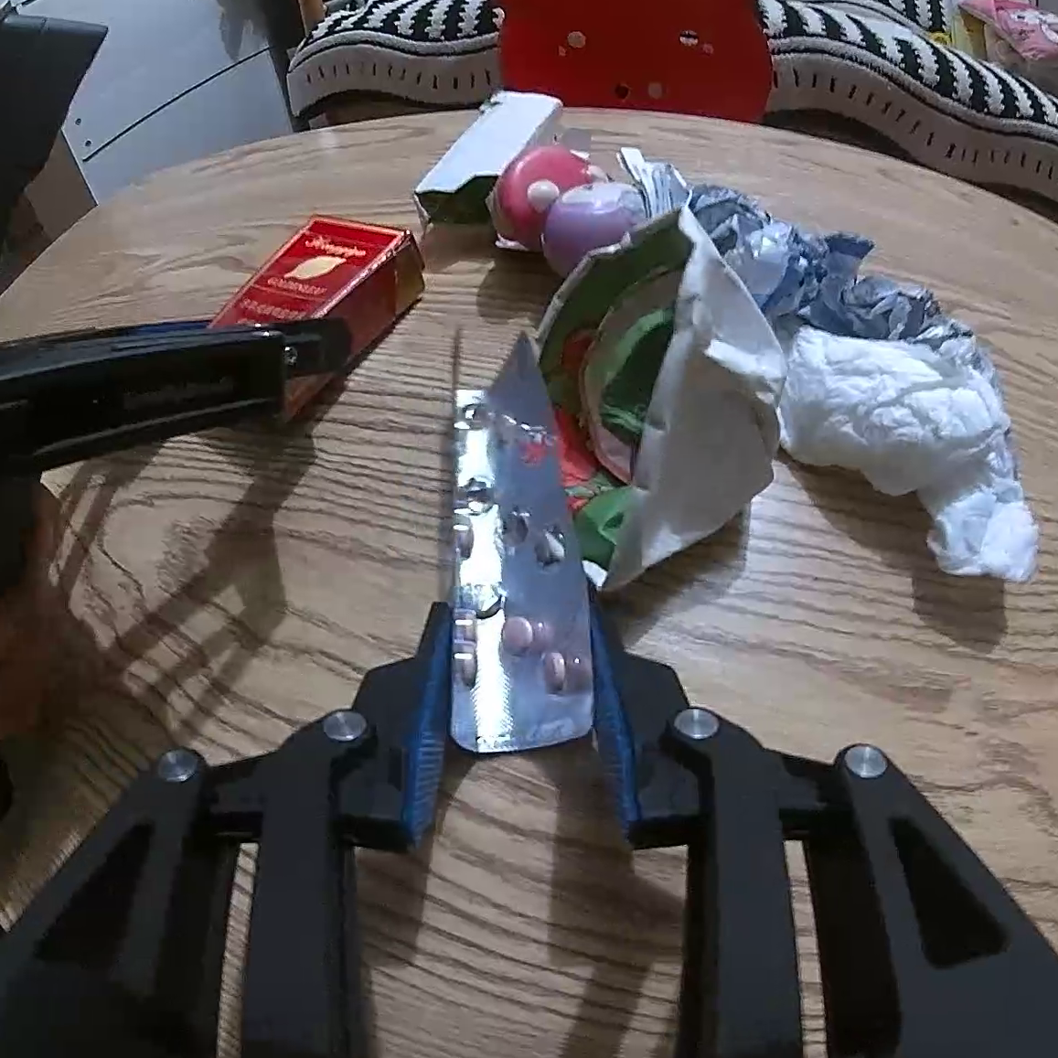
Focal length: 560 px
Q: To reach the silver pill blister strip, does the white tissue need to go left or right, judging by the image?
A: Left.
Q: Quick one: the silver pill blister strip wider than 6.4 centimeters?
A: No.
